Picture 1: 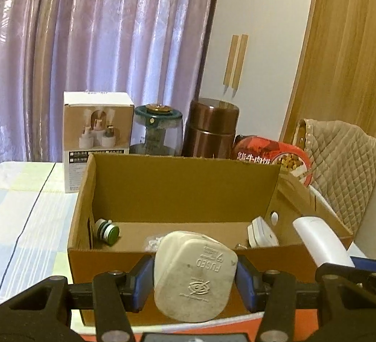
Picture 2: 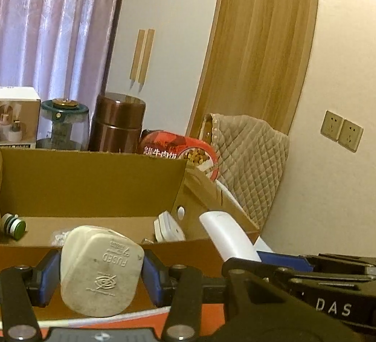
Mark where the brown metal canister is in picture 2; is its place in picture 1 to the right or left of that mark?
Right.
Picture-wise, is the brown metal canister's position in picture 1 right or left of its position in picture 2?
Right.
